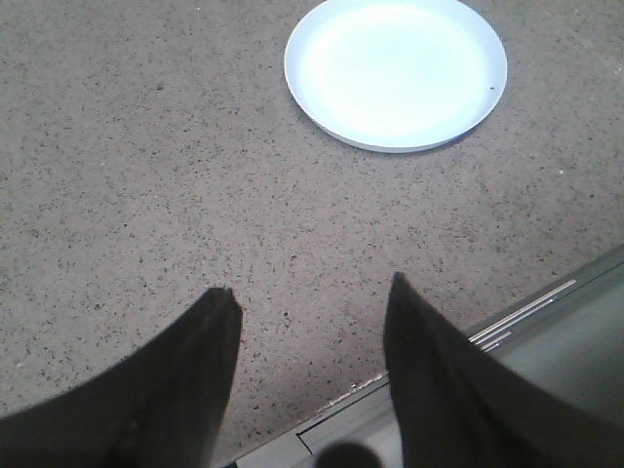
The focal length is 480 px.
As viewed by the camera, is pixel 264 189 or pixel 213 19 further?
pixel 213 19

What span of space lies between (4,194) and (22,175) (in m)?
0.019

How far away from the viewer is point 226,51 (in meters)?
0.438

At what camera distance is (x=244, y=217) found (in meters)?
0.353

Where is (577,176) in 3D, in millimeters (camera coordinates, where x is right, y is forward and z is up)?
(198, 360, 26)

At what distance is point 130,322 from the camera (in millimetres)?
319

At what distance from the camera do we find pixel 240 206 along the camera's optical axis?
358 millimetres

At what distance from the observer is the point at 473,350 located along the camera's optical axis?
0.089m

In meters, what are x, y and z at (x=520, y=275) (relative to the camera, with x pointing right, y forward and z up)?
(0.140, 0.325, -0.043)

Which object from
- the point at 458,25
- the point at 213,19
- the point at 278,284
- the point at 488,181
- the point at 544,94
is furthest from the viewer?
the point at 213,19

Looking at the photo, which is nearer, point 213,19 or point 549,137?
point 549,137

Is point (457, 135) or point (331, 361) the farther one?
point (457, 135)

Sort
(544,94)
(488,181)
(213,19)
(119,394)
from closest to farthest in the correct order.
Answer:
(119,394), (488,181), (544,94), (213,19)

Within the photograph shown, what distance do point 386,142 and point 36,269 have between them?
0.271m

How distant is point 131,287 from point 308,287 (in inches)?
4.81

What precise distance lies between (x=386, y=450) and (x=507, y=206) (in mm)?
188

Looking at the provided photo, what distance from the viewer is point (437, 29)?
43.2 cm

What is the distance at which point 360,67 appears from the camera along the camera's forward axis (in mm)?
416

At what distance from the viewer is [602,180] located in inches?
14.07

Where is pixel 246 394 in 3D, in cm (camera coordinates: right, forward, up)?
(-4.1, 29.4, -11.2)

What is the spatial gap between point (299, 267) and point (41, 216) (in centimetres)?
19.9

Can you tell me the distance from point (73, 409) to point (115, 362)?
26.3cm

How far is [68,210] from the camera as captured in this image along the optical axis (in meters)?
0.362
